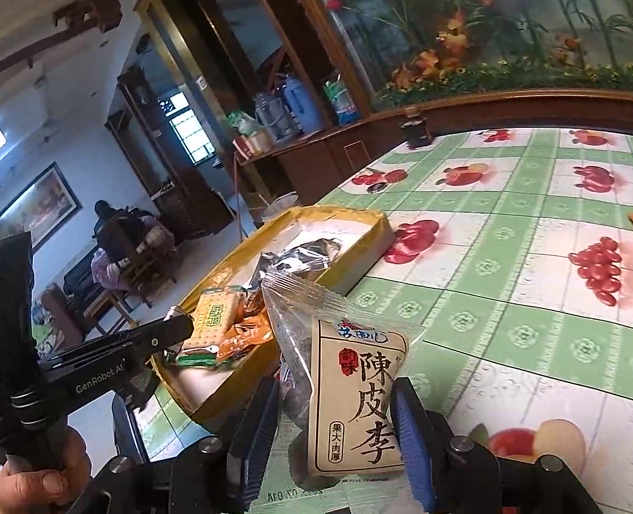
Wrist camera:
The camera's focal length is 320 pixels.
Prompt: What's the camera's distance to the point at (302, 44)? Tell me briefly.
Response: It's about 56.9 in away.

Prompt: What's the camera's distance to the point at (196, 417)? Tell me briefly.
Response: It's about 8.8 in away.

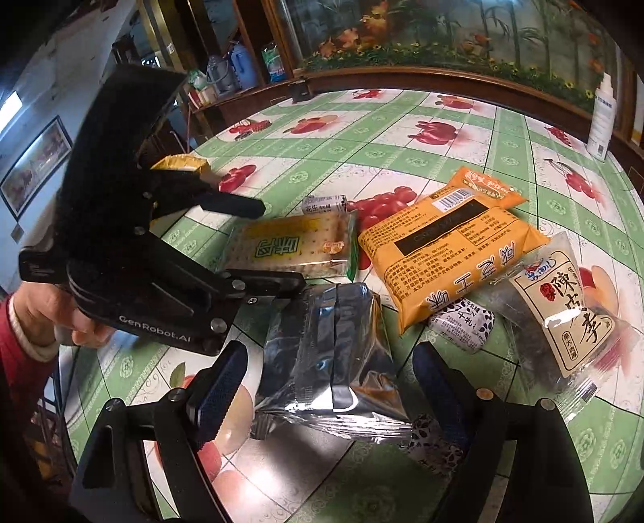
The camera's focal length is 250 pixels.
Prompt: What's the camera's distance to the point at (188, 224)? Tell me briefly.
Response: It's about 9.9 in away.

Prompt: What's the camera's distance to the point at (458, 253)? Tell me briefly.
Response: It's about 4.2 in away.

